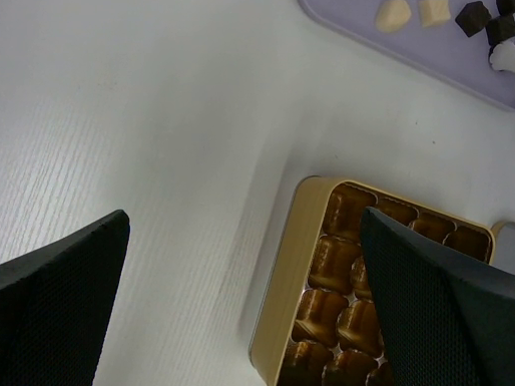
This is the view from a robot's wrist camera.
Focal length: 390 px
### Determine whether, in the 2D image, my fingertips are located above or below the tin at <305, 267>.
above

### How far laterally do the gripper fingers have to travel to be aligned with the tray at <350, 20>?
right 100mm

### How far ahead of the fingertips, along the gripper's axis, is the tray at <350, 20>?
~257mm

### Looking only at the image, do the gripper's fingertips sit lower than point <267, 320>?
no

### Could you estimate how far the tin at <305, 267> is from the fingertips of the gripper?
~170mm

